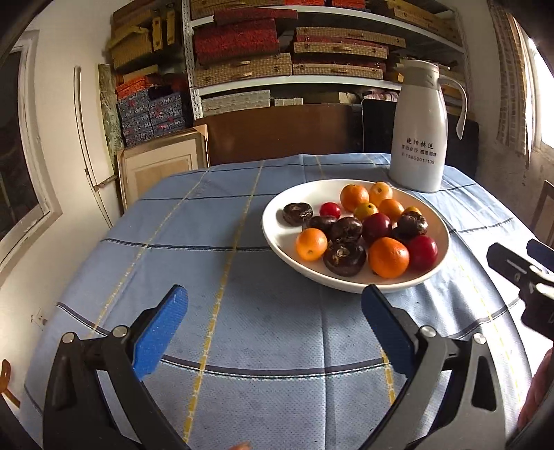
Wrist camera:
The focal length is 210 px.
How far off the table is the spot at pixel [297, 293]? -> 0.000 m
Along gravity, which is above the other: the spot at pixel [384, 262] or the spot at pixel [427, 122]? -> The spot at pixel [427, 122]
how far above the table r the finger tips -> 0.075 m
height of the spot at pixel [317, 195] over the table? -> 0.017 m
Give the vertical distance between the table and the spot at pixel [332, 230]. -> 0.039 m
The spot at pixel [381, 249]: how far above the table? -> 0.045 m
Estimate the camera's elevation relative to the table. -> 0.177 m
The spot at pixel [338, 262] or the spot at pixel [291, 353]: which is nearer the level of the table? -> The spot at pixel [291, 353]
